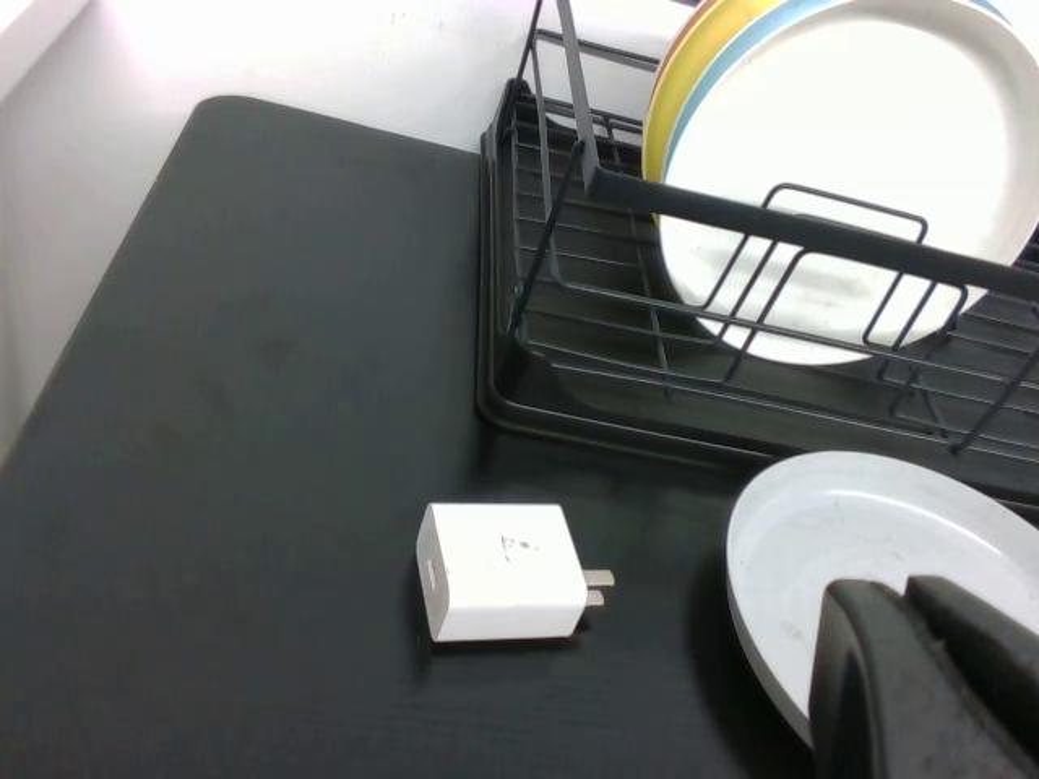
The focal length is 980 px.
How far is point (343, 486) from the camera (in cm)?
41.6
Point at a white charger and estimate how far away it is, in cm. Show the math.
Location: (500, 572)
Opposite edges: (419, 573), (611, 573)
Size in pixels = 611 - 419 = 192 px
Real size ~ 7.5 cm
Depth = focal length * real size / size in pixels = 980 * 7.5 / 192 = 38.3 cm
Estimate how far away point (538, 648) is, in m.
0.378
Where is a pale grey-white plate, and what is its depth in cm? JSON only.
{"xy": [885, 560], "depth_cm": 46.2}
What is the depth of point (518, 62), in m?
0.690
